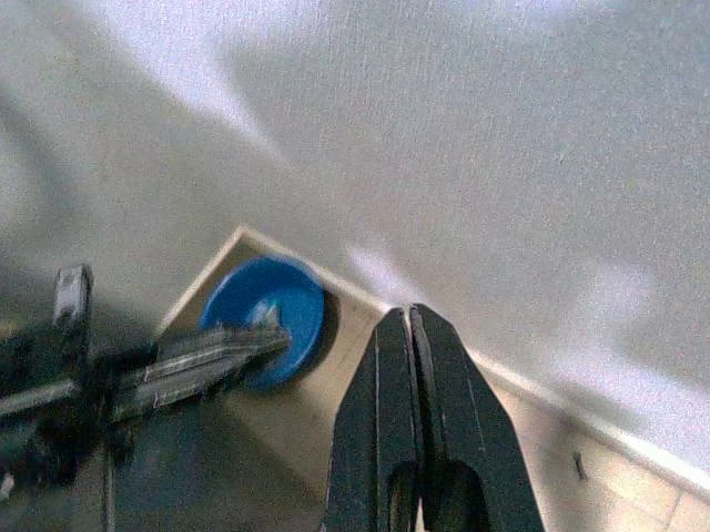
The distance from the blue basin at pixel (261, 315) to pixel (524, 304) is 25.7 inches.
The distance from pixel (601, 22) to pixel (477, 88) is 2.8 inches.
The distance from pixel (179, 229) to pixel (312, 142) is 22.8 inches.
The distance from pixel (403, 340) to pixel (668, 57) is 6.4 inches.
